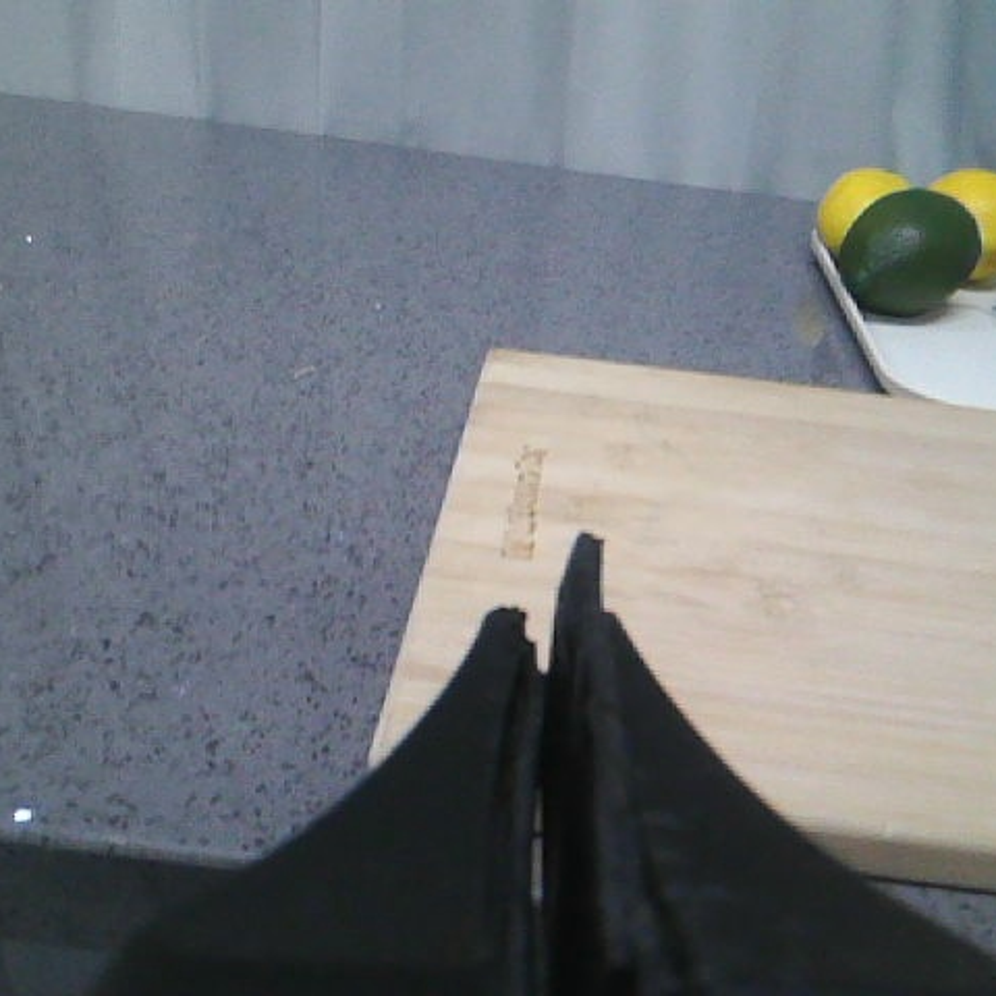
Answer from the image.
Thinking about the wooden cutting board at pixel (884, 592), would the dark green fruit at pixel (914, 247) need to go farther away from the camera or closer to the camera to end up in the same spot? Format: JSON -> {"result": "closer"}
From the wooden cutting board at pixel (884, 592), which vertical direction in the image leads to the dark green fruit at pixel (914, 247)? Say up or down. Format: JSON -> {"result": "up"}
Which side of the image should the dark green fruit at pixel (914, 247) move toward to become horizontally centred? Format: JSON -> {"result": "left"}
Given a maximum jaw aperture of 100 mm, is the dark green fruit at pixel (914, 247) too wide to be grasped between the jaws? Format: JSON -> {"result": false}
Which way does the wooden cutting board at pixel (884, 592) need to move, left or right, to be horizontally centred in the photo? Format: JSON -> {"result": "left"}
